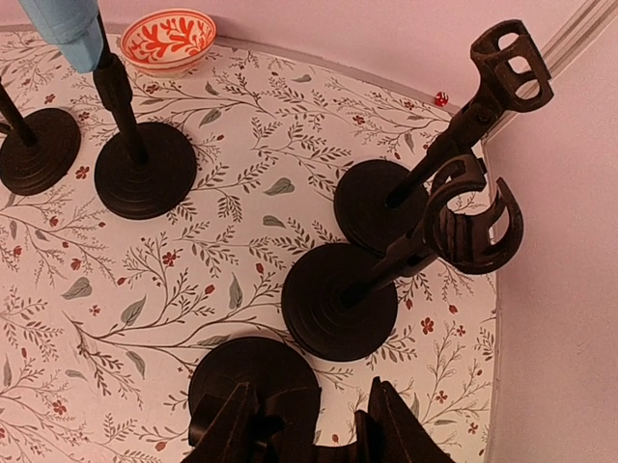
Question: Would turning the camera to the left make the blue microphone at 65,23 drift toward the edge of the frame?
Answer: no

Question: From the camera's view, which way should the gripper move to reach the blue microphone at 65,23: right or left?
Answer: left

